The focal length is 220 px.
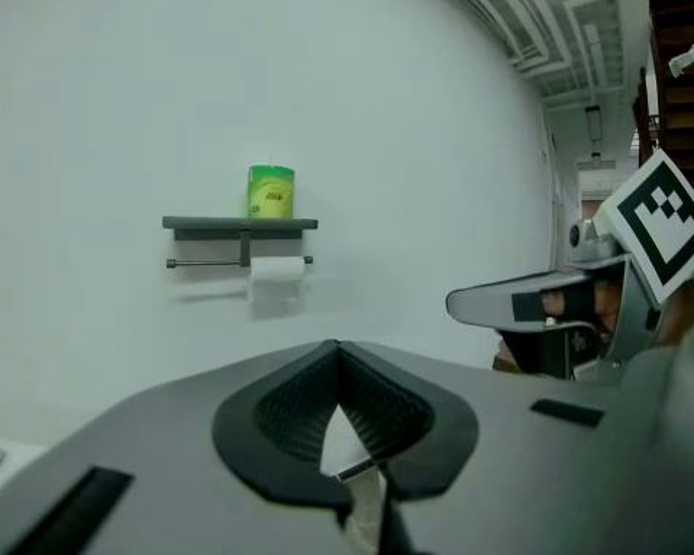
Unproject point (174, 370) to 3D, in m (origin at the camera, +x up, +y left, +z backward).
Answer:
(-0.234, 0.397, -0.424)

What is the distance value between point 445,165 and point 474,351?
3.284 feet

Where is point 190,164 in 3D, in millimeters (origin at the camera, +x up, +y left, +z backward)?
(221, 322, -346)

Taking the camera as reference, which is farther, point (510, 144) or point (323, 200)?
point (510, 144)

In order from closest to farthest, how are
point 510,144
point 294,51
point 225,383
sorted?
point 225,383, point 294,51, point 510,144

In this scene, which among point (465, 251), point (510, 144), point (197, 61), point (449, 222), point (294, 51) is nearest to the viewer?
point (197, 61)

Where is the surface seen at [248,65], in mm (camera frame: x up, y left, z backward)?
(482, 229, -332)

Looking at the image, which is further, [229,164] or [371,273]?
[371,273]

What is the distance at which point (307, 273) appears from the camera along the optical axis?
54.4cm

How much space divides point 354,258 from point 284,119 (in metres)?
0.402

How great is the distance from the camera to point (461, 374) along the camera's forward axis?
0.255 feet

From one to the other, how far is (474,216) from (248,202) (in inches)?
36.96

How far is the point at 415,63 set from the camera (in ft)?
1.847

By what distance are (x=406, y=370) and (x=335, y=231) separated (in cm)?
49.9

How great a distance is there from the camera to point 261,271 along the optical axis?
0.394 metres

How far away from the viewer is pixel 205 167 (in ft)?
1.191

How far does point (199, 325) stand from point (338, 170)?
50.5 cm

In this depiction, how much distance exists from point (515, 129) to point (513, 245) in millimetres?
809

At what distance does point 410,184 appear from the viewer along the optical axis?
65.5cm

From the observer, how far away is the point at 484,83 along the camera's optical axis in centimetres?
82.9

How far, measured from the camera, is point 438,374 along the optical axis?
0.080 metres

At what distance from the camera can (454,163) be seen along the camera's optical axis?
2.480ft

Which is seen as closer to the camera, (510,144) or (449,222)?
(449,222)
